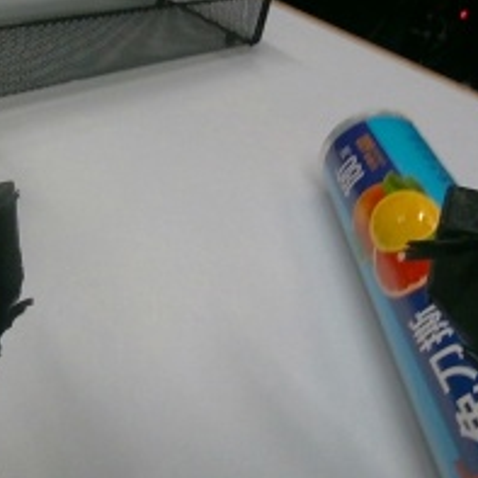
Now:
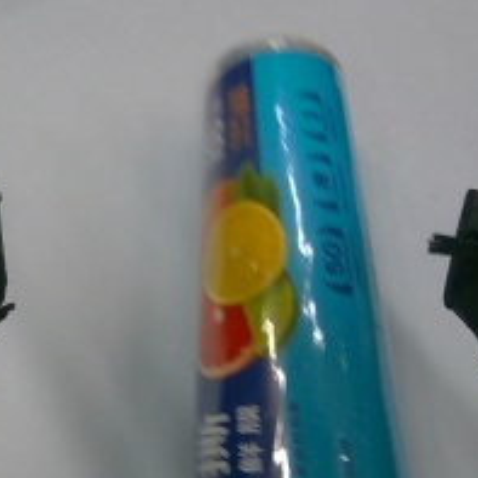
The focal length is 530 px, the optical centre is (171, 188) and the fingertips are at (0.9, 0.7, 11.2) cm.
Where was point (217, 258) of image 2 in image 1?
[384, 228]
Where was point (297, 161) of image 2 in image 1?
[423, 169]
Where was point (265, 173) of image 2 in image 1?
[405, 175]
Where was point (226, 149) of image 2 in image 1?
[365, 170]
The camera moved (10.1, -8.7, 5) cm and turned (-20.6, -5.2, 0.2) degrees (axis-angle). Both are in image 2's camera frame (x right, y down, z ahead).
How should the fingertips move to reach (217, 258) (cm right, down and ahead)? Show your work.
Match in image 1: (384, 228)
Lens distortion: small
Without the rotation = (384, 228) rotated by (20.6, 5.2, -0.2) degrees = (452, 30)
Parallax in x = 452 - 217 = 235 px
Pixels from centre = 452 - 171 = 281 px
Depth = (focal length * move right - pixels from centre * move ahead) / parallax = (530 * 10.1 - 281 * 5) / 235 = (5353 - 1405) / 235 = 3948 / 235 = 16.8 cm
Right of the camera = (x - centre x) * depth / focal length = (217 - 171) * 16.8 / 530 = 1.5 cm
Down from the camera = (y - centre y) * depth / focal length = (258 - 188) * 16.8 / 530 = 2.2 cm
Offset = (right, down, depth) - fingertips = (1.5, 2.2, 16.8) - (0.9, 0.7, 11.2) = (0.6, 1.5, 5.6) cm
Would the fingertips close on that exact spot? no
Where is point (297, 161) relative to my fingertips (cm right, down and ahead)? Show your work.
Match in image 1: (423, 169)
Lens distortion: small
Without the rotation = (423, 169) rotated by (20.6, 5.2, -0.2) degrees = (510, -41)
Parallax in x = 510 - 297 = 213 px
Pixels from centre = 510 - 171 = 339 px
Depth = (focal length * move right - pixels from centre * move ahead) / parallax = (530 * 10.1 - 339 * 5) / 213 = (5353 - 1695) / 213 = 3658 / 213 = 17.2 cm
Right of the camera = (x - centre x) * depth / focal length = (297 - 171) * 17.2 / 530 = 4.1 cm
Down from the camera = (y - centre y) * depth / focal length = (161 - 188) * 17.2 / 530 = -0.9 cm
Offset = (right, down, depth) - fingertips = (4.1, -0.9, 17.2) - (0.9, 0.7, 11.2) = (3.2, -1.6, 6.0) cm
Would the fingertips close on that exact spot? no
